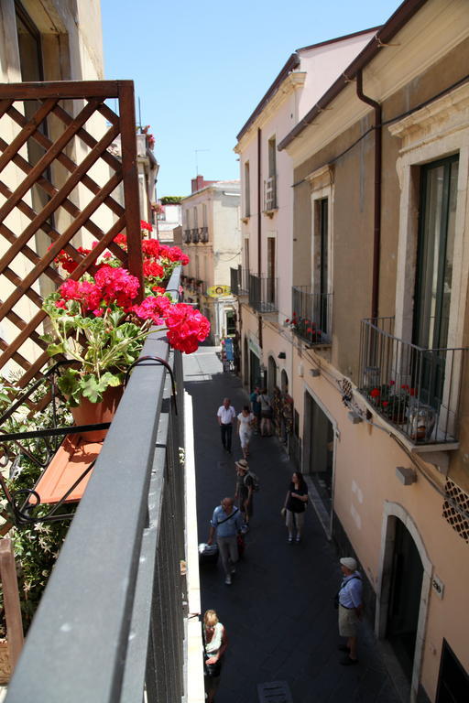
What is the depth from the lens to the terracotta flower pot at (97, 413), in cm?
260.4
